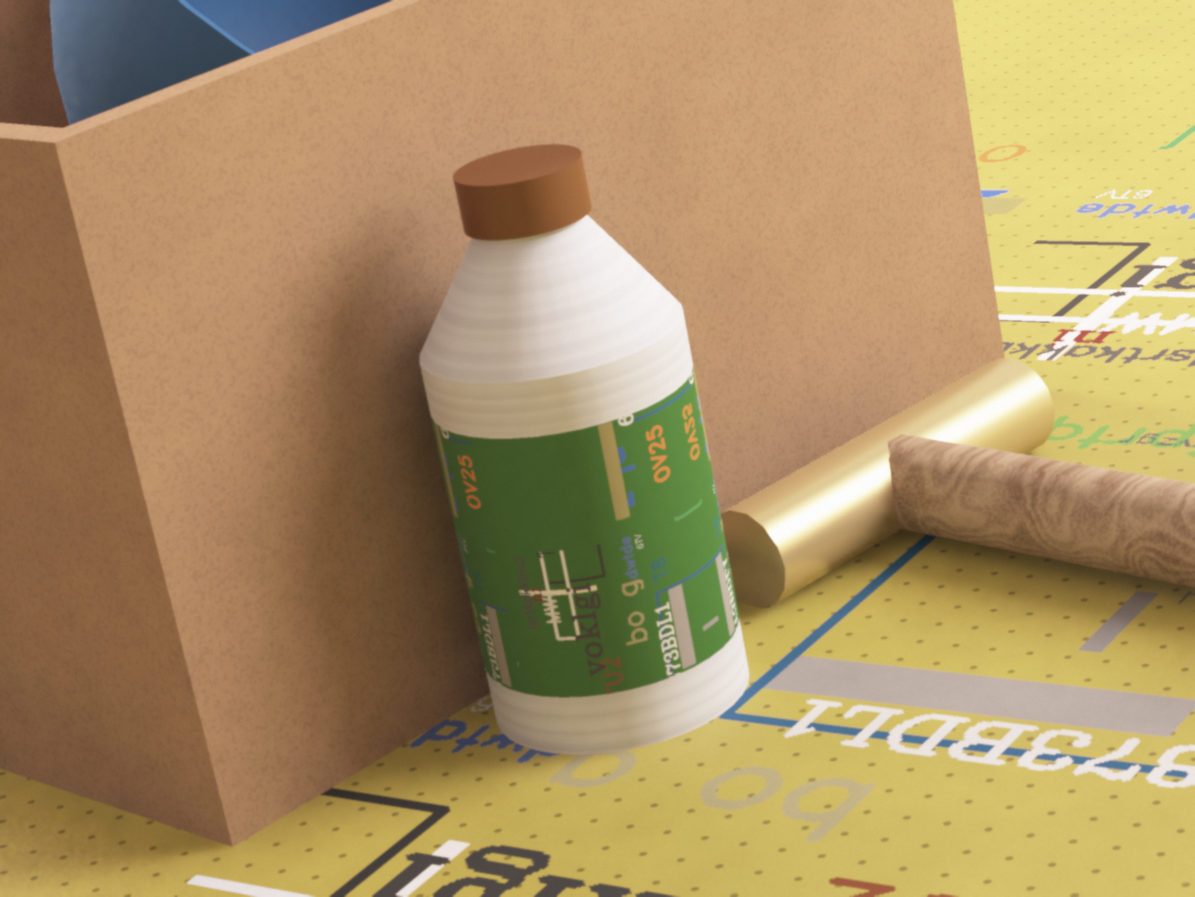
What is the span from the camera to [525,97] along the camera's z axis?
749mm

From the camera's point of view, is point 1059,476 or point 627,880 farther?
point 1059,476

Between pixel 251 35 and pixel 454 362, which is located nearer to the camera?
pixel 454 362

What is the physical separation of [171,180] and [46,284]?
0.036 metres

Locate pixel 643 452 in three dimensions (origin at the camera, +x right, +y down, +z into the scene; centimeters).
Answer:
(1.1, 0.1, 70.1)

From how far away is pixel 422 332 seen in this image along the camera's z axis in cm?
73.5

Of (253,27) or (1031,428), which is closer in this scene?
(1031,428)

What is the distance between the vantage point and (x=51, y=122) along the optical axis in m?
1.122

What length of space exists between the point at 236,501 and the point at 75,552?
4.2 centimetres

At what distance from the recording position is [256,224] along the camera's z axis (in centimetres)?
69.5

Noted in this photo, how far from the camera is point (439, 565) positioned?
0.748 meters

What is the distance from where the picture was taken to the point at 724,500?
2.686 ft

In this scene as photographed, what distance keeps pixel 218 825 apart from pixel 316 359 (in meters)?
0.110

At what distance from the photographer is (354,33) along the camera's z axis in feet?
2.323

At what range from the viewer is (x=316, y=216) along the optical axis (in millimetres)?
707

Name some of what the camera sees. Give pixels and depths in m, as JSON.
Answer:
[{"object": "hammer", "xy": [960, 494], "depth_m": 0.780}]

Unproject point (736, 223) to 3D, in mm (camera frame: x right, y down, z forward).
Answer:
(36, -59, 809)

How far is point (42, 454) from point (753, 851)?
18.6cm
